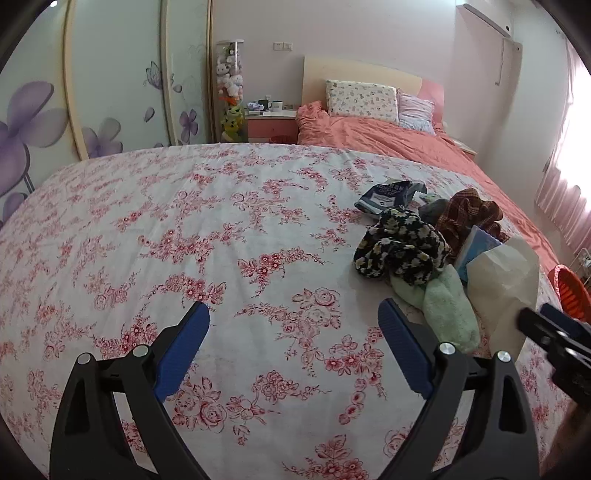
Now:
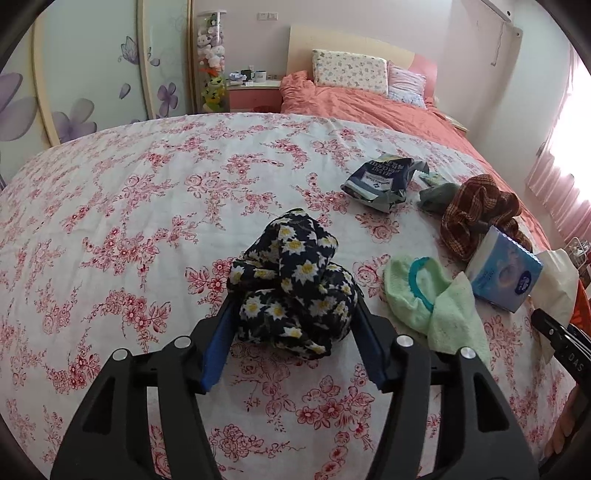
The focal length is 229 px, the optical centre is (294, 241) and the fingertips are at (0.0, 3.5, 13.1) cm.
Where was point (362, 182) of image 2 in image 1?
[371, 201]
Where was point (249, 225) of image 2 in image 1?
[286, 231]
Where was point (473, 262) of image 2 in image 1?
[459, 257]
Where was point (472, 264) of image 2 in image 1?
[458, 258]
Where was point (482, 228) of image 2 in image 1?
[468, 232]
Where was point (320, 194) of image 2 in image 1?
[338, 211]
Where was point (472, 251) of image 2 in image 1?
[459, 249]
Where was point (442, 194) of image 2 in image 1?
[435, 208]
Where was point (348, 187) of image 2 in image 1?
[360, 204]
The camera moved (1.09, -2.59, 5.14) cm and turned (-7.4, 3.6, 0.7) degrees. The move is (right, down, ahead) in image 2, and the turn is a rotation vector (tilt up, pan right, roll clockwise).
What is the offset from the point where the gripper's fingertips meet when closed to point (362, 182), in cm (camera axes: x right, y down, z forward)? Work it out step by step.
In image 1: (371, 201)
Lens distortion: small
Without the rotation = (371, 201) rotated by (7.4, -3.6, -0.7) degrees = (357, 170)
Shift in y = 170 - 182 = -12 px
Pixels from centre = 170 - 241 = -71 px
Depth = (focal length * move down - pixels from centre * move ahead) / shift = (229 * (-2.59) - (-71) * 5.14) / (-12) = (-593.11 - (-364.94)) / (-12) = -228.17 / (-12) = 19.0 cm
Right of the camera ~ 6.0 cm
Down from the camera ~ -5.2 cm
From the fingertips = (right, down, depth) - fingertips = (6.0, -5.2, 19.0) - (0.0, 3.5, 13.1) = (6.0, -8.7, 5.9) cm
Would closing now pinch that exact spot? no
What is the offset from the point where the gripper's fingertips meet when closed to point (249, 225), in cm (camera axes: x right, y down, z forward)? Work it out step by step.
In image 1: (286, 231)
Lens distortion: small
Without the rotation = (286, 231) rotated by (7.4, -3.6, -0.7) degrees = (271, 201)
Shift in y = 201 - 225 = -24 px
Pixels from centre = 201 - 241 = -40 px
Depth = (focal length * move down - pixels from centre * move ahead) / shift = (229 * (-2.59) - (-40) * 5.14) / (-24) = (-593.11 - (-205.6)) / (-24) = -387.51 / (-24) = 16.1 cm
Right of the camera = (x - centre x) * depth / focal length = (249 - 294) * 16.1 / 229 = -3.2 cm
Down from the camera = (y - centre y) * depth / focal length = (225 - 241) * 16.1 / 229 = -1.1 cm
From the fingertips = (right, down, depth) - fingertips = (-3.2, -1.1, 16.1) - (0.0, 3.5, 13.1) = (-3.2, -4.6, 3.0) cm
Would closing now pinch that exact spot? no
